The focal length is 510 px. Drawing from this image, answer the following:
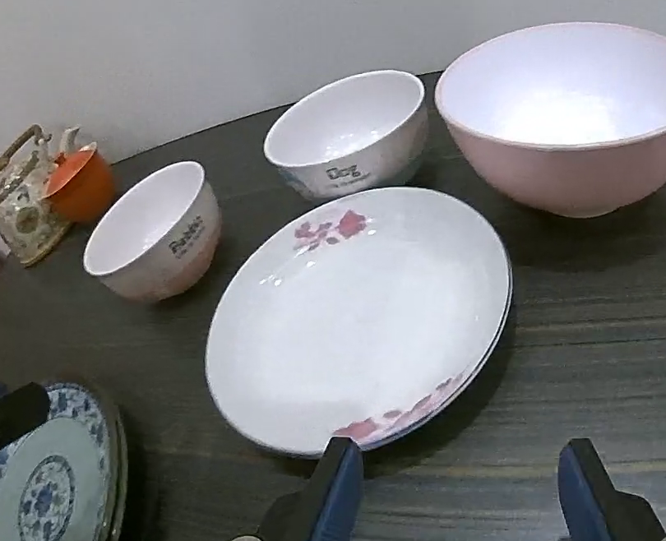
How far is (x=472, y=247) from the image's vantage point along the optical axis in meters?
0.253

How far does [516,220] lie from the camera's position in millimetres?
284

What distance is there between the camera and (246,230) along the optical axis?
0.391 m

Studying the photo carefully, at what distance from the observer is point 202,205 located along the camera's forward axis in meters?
0.338

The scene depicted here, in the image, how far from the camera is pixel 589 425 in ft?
0.616

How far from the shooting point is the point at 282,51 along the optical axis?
483 mm

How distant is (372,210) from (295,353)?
9.7 centimetres

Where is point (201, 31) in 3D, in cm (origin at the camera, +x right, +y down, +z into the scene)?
(-15.1, -25.0, 48.5)

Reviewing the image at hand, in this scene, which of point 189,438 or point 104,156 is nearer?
point 189,438

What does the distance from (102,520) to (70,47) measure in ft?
1.781

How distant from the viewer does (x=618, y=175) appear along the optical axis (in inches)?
7.78

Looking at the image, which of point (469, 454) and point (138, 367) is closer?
point (469, 454)

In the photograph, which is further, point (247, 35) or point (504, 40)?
point (247, 35)

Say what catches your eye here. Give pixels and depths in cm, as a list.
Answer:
- pink bowl (572, 121): 28.6 cm
- white floral plate (358, 318): 27.5 cm

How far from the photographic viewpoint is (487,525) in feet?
0.586

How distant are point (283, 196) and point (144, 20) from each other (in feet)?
0.966

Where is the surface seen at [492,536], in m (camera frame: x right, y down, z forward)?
(0.059, 0.106, 0.174)

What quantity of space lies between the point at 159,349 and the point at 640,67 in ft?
1.188
